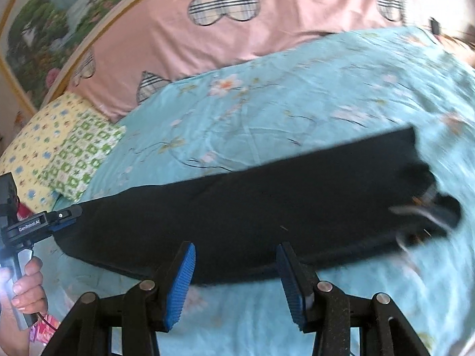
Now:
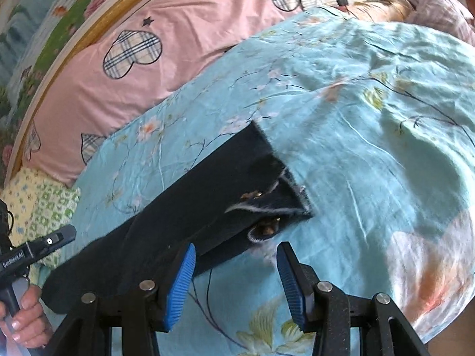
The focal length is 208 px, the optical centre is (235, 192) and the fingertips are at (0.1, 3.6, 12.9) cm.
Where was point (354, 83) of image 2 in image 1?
[473, 126]
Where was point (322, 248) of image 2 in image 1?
[451, 269]
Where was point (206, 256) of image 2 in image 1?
[339, 254]
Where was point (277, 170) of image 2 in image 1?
[426, 183]
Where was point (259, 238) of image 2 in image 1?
[407, 247]
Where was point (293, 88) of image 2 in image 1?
[412, 102]
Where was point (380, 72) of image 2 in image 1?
out of view
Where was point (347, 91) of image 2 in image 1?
[469, 132]
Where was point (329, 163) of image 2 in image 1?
[455, 192]
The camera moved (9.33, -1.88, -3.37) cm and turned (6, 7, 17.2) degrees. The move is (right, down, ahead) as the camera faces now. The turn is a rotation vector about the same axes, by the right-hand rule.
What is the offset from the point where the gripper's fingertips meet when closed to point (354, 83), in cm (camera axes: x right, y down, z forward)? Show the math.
Match in image 1: (473, 126)
Lens distortion: too large to triangulate
Depth ≈ 16.9 cm
Right of the camera ≈ 12.6 cm
Down from the camera ≈ -11.5 cm
From the fingertips = (right, down, depth) − fingertips = (12.6, -11.5, 16.9) − (0.1, 3.6, 12.9) = (12.5, -15.1, 4.0) cm
Would the fingertips close on that exact spot? no
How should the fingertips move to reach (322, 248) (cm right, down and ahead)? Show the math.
Match in image 1: (451, 269)
Lens distortion: too large to triangulate
Depth ≈ 12.1 cm
Right of the camera ≈ 5.6 cm
Down from the camera ≈ 3.6 cm
From the fingertips = (right, down, depth) − fingertips = (5.6, 3.6, 12.1) − (0.1, 3.6, 12.9) = (5.5, 0.0, -0.8) cm
Would the fingertips close on that exact spot? no
